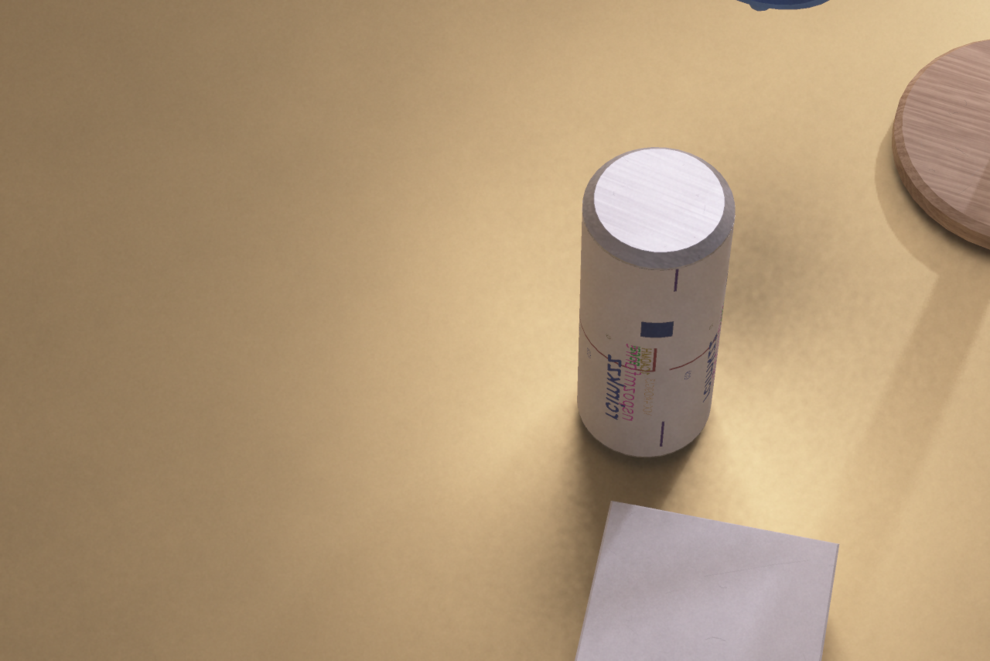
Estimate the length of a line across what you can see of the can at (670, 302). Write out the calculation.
True size ≈ 5.1 cm
Edge pixels: (580, 300), (723, 304)
Size in the image = √((723 − 580)² + (304 − 300)²) = 143 px
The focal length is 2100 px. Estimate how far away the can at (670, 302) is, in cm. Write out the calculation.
Distance = focal length × true size ÷ size in the image = 2100 × 5.1 ÷ 143 = 74.9 cm
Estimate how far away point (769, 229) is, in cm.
88.5
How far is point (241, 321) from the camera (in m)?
0.864
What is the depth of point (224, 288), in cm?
87.4
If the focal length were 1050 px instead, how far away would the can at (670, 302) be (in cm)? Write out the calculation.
Distance = focal length × true size ÷ size in the image = 1050 × 5.1 ÷ 143 = 37.4 cm
